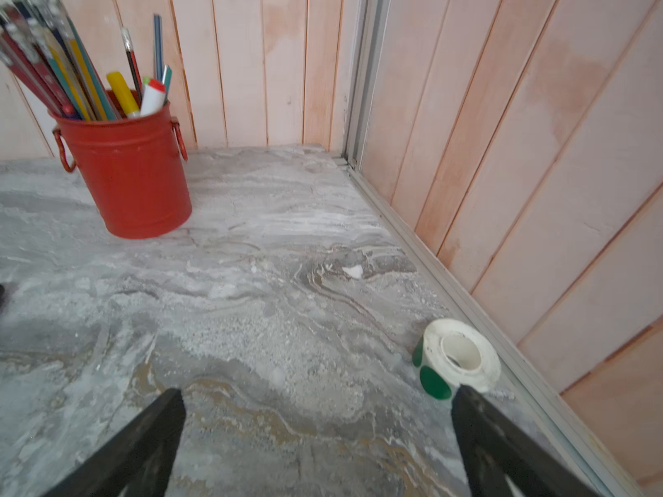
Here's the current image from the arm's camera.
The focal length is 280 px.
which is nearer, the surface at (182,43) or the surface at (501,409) The surface at (501,409).
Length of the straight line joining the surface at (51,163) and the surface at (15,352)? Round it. 0.32 m.
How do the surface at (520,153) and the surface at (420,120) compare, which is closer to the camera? The surface at (520,153).
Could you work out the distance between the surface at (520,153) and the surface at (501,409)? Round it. 0.21 m.
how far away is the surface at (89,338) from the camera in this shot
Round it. 0.21 m.
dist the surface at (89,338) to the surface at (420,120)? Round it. 0.42 m.
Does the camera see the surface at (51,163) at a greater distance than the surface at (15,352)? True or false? True.
